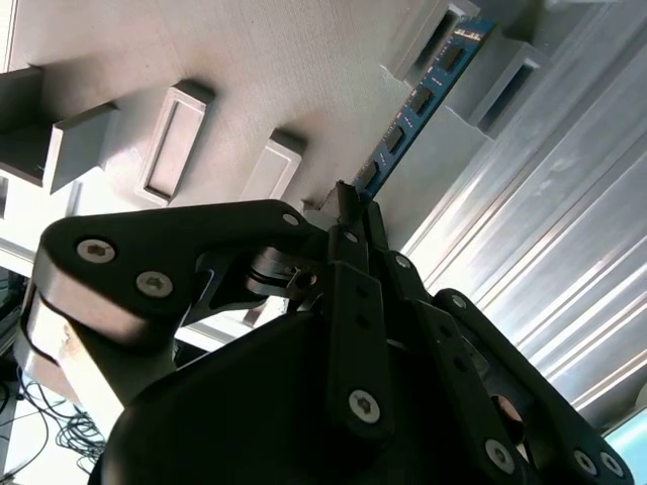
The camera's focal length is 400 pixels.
Query: Looking at this photo, is pixel (121, 377) or pixel (512, 102) farther from where the picture was taken? Answer in a sentence.
Result: When pixel (121, 377) and pixel (512, 102) are compared by camera distance, the farther is pixel (512, 102).
Query: I'd like the distance from the camera to the grey fixture plate at pixel (252, 71). Answer in a sentence.
Result: The depth of the grey fixture plate at pixel (252, 71) is 0.176 meters.
Query: Has pixel (447, 185) got more than 0.3 meters of space between it and the camera?
Result: no
Query: Find the distance between pixel (149, 322) and the camera. Answer in a sentence.
Result: The camera is separated from pixel (149, 322) by 0.070 meters.
Query: Determine whether pixel (435, 196) is located at a distance greater than 0.5 meters from the camera.
Result: no
Query: Roughly how far is pixel (149, 322) from the grey fixture plate at pixel (252, 71) in the actual scene? Answer in a sentence.
Result: The actual distance between pixel (149, 322) and the grey fixture plate at pixel (252, 71) is close to 0.138 meters.
Query: What is the depth value of pixel (402, 93)? Answer in a sentence.
Result: In camera coordinates, pixel (402, 93) has a depth of 0.178 meters.
Query: Does pixel (401, 348) sit beyond the 0.14 meters mark from the camera?
Result: no
